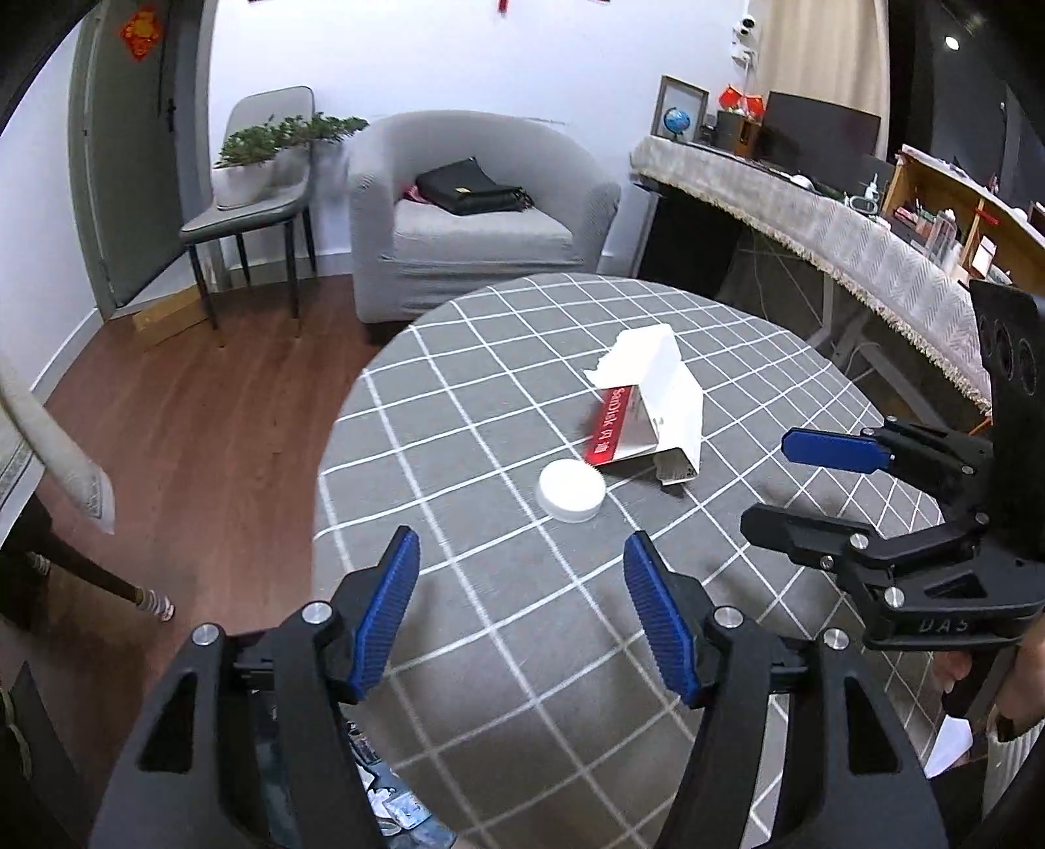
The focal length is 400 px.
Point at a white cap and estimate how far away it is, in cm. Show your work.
Location: (570, 488)
Opposite edges: (537, 478), (603, 502)
Size in pixels = √((603 - 537)² + (502 - 478)²) = 70 px
Physical size ≈ 3.1 cm
Distance = focal length × physical size / size in pixels = 400 × 3.1 / 70 = 17.7 cm
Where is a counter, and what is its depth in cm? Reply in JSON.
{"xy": [456, 653], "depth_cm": 12.6}
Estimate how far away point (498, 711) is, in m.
0.11
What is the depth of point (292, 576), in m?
0.61
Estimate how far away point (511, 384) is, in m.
0.24
